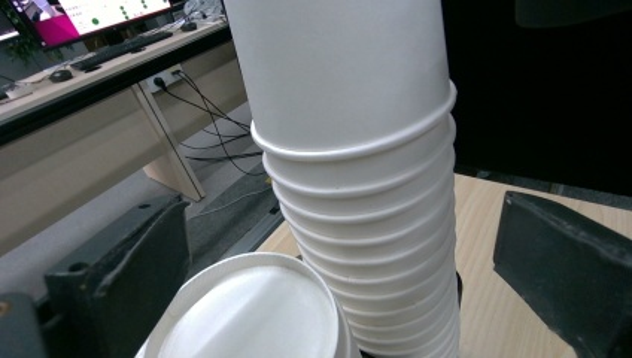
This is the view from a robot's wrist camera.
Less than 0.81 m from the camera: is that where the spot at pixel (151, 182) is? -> nope
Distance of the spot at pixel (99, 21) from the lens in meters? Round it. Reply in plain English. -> Roughly 1.5 m from the viewpoint.
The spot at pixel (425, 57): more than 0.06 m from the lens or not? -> yep
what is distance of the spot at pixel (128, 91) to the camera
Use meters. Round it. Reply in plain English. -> Looks like 1.3 m.
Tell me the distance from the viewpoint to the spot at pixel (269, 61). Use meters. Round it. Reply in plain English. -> Close to 0.1 m.
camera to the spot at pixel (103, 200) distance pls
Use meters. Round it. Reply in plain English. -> I'd estimate 1.9 m.
